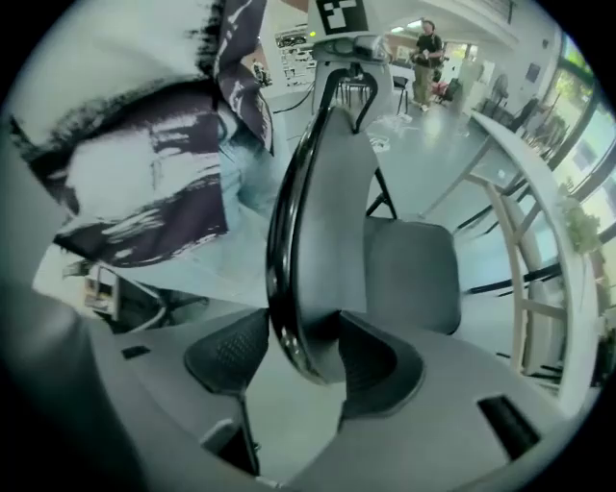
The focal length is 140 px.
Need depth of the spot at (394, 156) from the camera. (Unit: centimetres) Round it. 130 centimetres
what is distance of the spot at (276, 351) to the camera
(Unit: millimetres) 731 millimetres
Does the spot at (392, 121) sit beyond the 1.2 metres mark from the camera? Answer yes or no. yes
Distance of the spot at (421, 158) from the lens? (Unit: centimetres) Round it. 123 centimetres
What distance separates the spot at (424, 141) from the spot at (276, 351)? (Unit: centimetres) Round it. 263 centimetres
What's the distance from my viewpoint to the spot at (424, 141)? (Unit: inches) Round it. 52 inches
